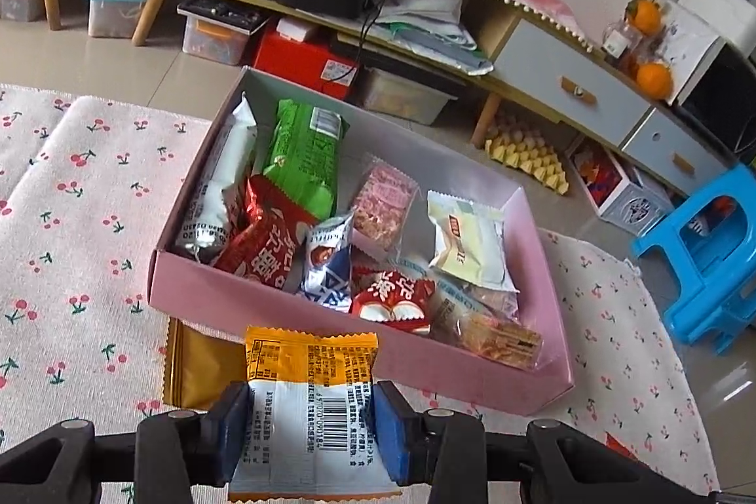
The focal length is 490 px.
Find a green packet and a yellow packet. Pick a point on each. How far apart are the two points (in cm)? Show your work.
Green packet: pixel (304, 149), depth ≈ 29.6 cm
Yellow packet: pixel (308, 442), depth ≈ 13.3 cm
Gap across the image ≈ 12.7 cm
Depth gap = 29.6 − 13.3 = 16.3 cm
Straight-line distance = √(gap across the image² + depth gap²) = √(12.7² + 16.3²) = 20.7 cm
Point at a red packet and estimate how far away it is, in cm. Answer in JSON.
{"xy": [261, 252], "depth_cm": 24.7}
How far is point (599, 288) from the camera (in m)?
0.418
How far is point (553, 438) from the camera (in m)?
0.087
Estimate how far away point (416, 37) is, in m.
0.932
